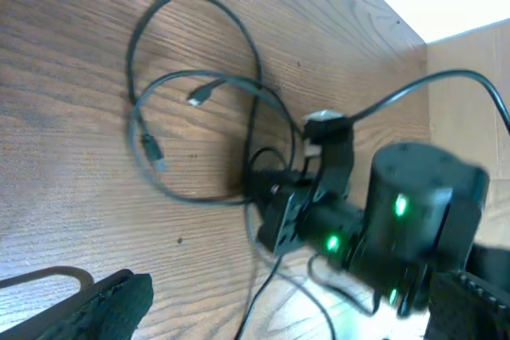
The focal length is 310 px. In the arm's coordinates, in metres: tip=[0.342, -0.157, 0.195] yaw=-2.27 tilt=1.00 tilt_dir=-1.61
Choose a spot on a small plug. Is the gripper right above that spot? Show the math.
Small plug: pixel (151, 147)
Spot straight below the gripper: (71, 230)
Error right in the image ≈ 0.056 m
Error up in the image ≈ 0.068 m
Image right, in the arm's axes = (cos(yaw), sin(yaw)) = (cos(-2.27), sin(-2.27)) = (-0.644, -0.765)
Image up, in the arm's axes = (-sin(yaw), cos(yaw)) = (0.765, -0.644)
Move = error right × image right + error up × image up = 0.056 × (-0.644, -0.765) + 0.068 × (0.765, -0.644) = (0.016, -0.087) m
Target = tip + move = (0.342, -0.157) + (0.016, -0.087) = (0.358, -0.244) m
Distance to move = √(0.016² + (-0.087)²) = 0.088 m
Lined up (within 0.02 m)? 0.088 ≥ 0.02, so no
